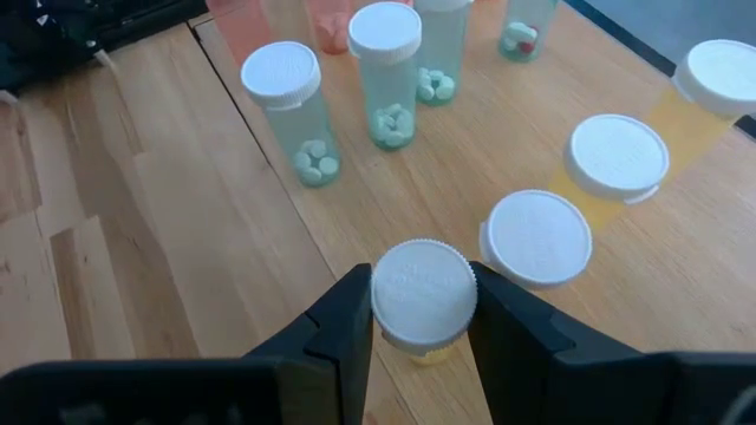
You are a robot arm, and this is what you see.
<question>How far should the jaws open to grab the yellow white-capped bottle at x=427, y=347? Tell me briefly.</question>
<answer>My estimate is 26 mm.</answer>
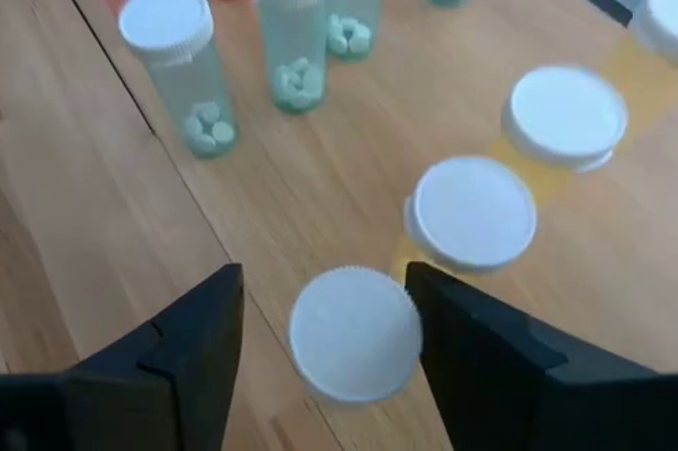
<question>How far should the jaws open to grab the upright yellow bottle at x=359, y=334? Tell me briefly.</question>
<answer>My estimate is 25 mm.</answer>
